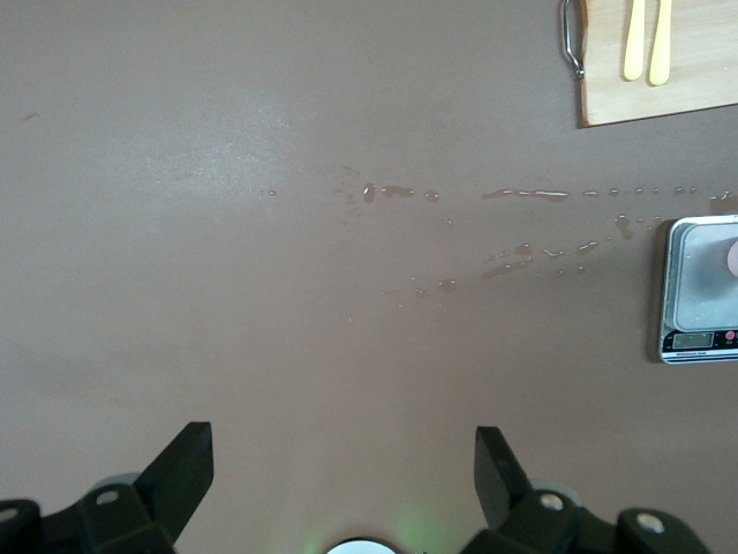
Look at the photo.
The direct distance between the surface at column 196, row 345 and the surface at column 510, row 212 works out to 0.47 metres.
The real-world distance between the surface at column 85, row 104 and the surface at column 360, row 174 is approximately 0.36 metres.
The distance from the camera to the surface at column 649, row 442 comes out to 0.67 metres.
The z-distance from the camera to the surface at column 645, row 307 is 0.62 metres.
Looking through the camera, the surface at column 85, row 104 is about 0.56 metres away.
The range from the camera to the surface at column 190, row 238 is 0.60 metres.
